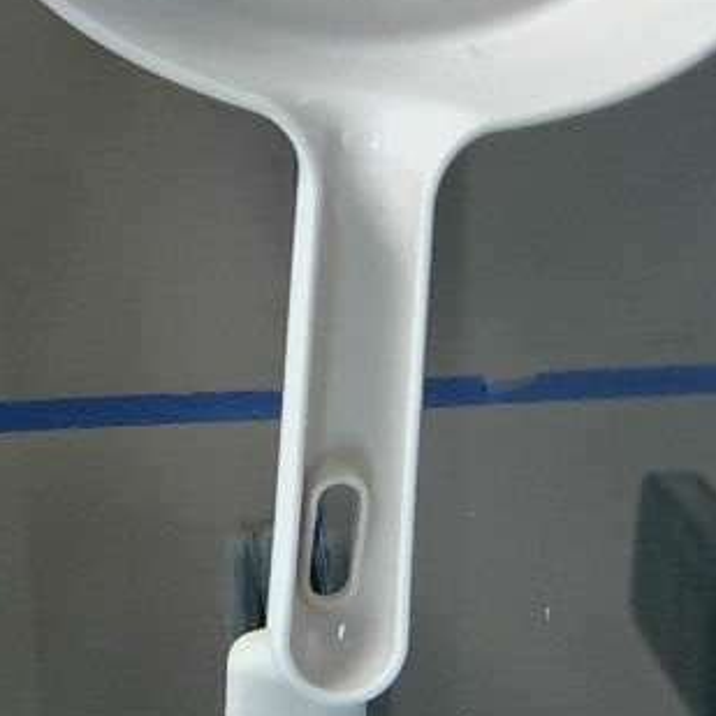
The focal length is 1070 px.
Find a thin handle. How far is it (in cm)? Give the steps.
Position in the image: (367, 174)
Opposite edges: (343, 701), (376, 123)
Apparent span = sqrt((376 - 343)^2 + (701 - 123)^2) = 579 px
True span ≈ 13.0 cm
Depth = focal length * true span / apparent span = 1070 * 13.0 / 579 = 24.0 cm
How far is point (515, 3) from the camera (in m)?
0.285
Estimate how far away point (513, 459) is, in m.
0.318
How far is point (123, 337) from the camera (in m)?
0.298
